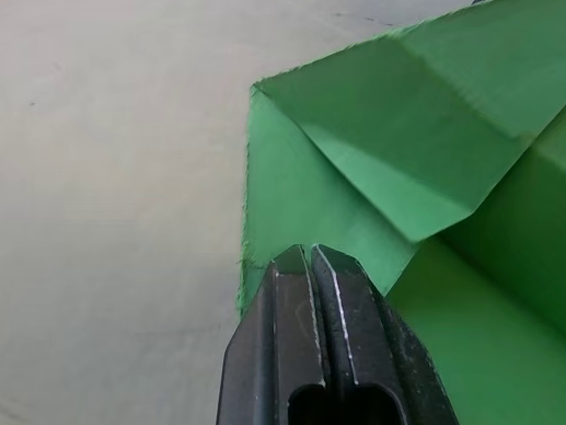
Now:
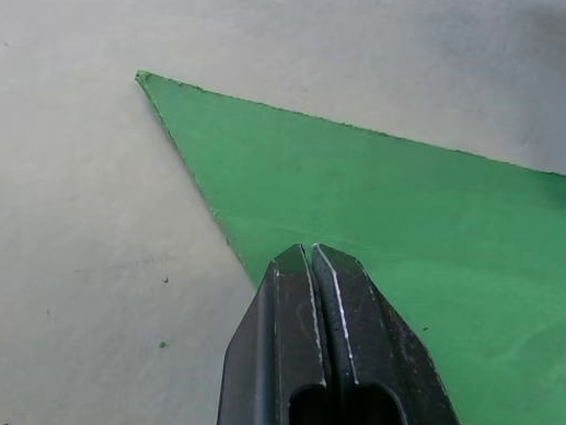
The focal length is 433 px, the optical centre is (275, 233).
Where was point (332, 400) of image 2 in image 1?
on the gripper
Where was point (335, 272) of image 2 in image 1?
on the gripper
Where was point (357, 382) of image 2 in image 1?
on the gripper
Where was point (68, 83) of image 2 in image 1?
[114, 126]
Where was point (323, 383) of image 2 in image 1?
on the gripper
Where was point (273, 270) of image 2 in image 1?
on the gripper
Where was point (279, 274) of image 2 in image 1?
on the gripper
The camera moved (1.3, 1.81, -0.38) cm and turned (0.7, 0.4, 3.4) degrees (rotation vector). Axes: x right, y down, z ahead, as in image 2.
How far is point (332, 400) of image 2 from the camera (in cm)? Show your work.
In image 1: it moves with the camera, so can't triangulate
Depth by eye ≈ 6.0 cm
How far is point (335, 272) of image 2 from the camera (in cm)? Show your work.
In image 1: it moves with the camera, so can't triangulate
Depth by eye ≈ 7.8 cm
